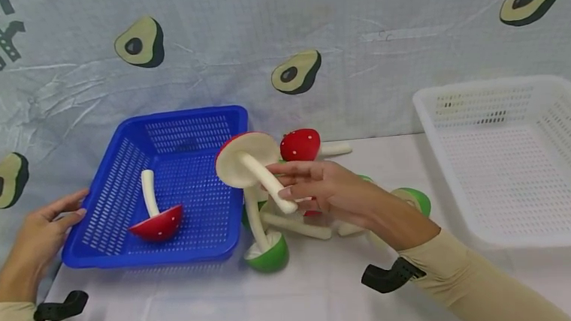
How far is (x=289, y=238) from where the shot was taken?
60.5 centimetres

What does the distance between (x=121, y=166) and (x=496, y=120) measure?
718 millimetres

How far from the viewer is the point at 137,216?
0.661 metres

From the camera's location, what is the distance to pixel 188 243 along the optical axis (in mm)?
615

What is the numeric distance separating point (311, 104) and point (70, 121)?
0.449 m

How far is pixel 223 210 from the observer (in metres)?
0.641

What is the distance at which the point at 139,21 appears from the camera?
554mm

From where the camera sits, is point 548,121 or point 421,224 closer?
point 421,224

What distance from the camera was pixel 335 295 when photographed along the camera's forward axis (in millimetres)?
544

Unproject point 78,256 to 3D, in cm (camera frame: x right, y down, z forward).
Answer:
(-30.1, 15.5, 52.1)

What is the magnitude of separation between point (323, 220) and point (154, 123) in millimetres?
400

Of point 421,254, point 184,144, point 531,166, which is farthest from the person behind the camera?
point 184,144

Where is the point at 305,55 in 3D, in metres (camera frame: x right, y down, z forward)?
(0.035, -0.200, 0.616)

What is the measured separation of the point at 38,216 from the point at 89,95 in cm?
25.1

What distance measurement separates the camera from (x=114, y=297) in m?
0.576

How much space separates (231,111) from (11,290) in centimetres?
44.8

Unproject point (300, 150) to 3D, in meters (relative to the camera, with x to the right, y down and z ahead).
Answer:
(0.027, -0.020, 0.653)

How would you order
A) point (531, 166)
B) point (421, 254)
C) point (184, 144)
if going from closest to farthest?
point (421, 254), point (531, 166), point (184, 144)

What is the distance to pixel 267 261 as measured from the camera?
0.550 meters

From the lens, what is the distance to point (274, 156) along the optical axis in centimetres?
53.1

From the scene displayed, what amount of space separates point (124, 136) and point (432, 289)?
0.598m

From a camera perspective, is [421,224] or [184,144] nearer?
[421,224]
